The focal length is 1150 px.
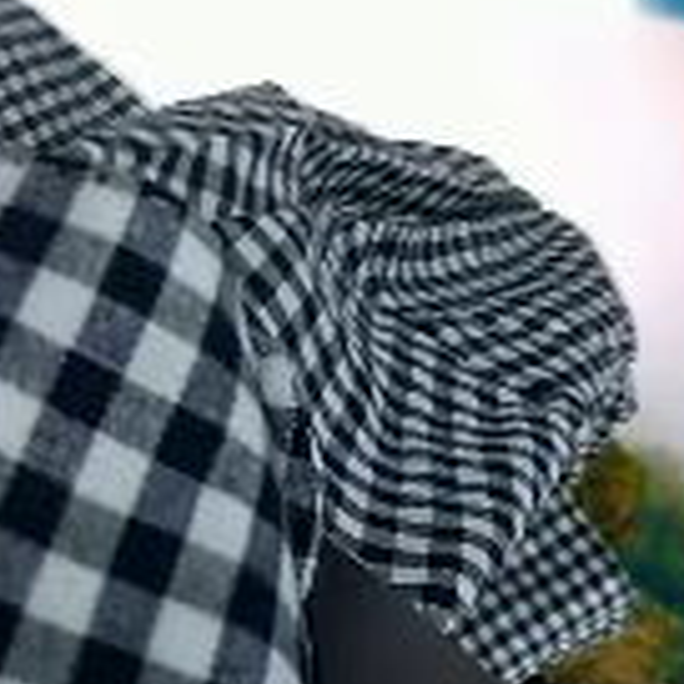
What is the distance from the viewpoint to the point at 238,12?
1.591 ft

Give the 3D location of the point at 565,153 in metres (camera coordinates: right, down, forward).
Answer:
(0.096, -0.081, 0.511)

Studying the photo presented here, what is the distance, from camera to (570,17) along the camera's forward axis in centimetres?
50.6

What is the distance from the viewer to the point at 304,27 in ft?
1.600

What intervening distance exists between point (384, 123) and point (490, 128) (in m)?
0.046

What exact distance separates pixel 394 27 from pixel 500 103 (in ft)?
0.181

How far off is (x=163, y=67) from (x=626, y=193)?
0.207 m

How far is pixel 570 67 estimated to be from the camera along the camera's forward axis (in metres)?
0.508

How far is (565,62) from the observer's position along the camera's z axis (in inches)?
19.97

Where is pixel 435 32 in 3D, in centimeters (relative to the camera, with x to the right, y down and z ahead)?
(3.9, -12.9, 49.6)

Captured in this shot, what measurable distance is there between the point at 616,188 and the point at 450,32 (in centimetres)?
9.9

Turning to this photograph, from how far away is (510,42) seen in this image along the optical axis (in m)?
0.502

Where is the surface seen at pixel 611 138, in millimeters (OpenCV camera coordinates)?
(116, -88, 514)

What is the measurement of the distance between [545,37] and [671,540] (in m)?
0.233

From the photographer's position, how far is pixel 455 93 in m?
0.499

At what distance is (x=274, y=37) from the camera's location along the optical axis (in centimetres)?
48.7

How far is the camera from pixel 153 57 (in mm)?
477

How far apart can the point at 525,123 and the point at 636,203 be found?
62mm
